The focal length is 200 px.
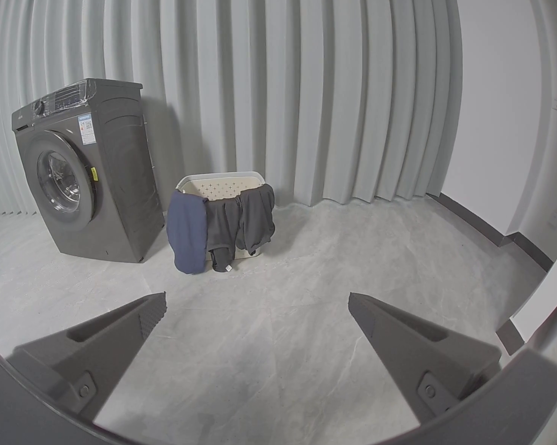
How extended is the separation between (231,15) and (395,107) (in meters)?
1.187

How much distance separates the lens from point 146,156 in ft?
2.760

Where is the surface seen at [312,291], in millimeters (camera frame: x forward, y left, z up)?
(793, -141, -280)

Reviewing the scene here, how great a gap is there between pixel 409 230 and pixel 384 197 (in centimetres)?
39.0

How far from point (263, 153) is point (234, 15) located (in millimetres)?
843

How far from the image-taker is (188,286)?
2.493 feet

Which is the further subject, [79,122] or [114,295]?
[114,295]

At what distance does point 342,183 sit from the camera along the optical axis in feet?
4.356

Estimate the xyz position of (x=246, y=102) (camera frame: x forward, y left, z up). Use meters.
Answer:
(0.948, 0.163, 0.660)

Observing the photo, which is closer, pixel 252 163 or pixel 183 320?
pixel 183 320

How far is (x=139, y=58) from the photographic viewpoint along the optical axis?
677 mm

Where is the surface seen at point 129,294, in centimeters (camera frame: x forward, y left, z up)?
(67.1, 61.3, -32.7)

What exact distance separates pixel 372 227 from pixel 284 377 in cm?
98.1

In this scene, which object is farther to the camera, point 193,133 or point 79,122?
point 193,133

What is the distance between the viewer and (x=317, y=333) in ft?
2.098

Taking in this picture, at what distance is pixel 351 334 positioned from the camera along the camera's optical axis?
635mm

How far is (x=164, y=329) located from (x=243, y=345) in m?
0.281

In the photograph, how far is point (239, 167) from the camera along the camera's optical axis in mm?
1195

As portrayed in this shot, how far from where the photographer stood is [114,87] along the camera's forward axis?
19.85 inches

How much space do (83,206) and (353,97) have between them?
59.60 inches

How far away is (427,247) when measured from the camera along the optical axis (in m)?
1.024
